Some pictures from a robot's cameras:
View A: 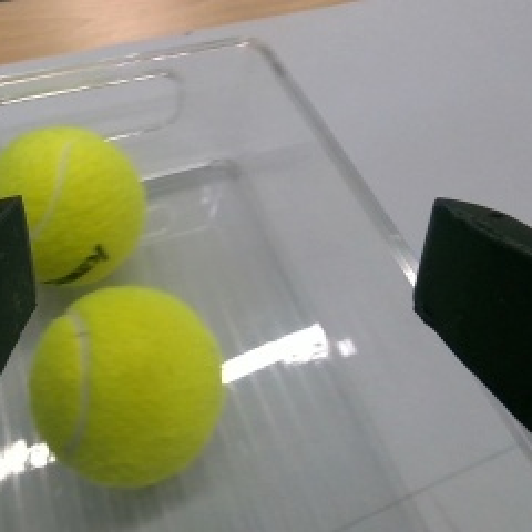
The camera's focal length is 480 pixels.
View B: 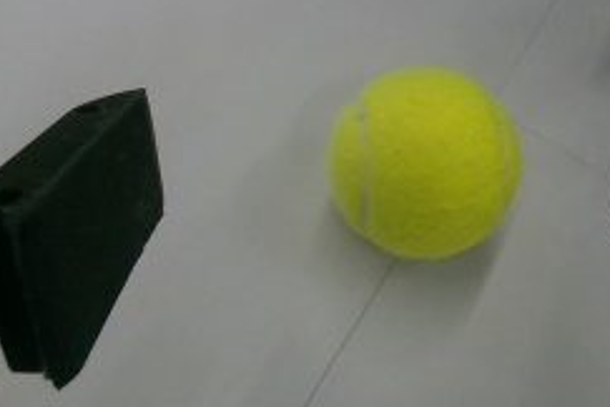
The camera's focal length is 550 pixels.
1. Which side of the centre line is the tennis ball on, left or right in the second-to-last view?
left
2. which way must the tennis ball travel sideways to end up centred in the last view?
left
